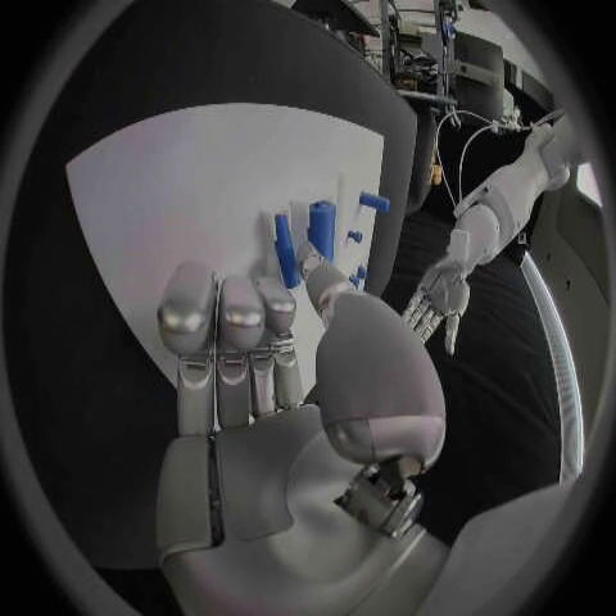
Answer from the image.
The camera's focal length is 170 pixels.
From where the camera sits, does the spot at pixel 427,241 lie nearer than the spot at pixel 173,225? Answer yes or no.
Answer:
no
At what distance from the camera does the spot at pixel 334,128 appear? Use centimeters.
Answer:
approximately 15.5 centimetres
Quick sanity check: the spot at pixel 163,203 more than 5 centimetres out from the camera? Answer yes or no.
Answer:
yes
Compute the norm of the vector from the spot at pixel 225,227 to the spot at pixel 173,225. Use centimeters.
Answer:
approximately 3.8 centimetres
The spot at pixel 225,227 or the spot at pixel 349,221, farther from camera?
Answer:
the spot at pixel 349,221
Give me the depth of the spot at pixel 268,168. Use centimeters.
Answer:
approximately 12.2 centimetres
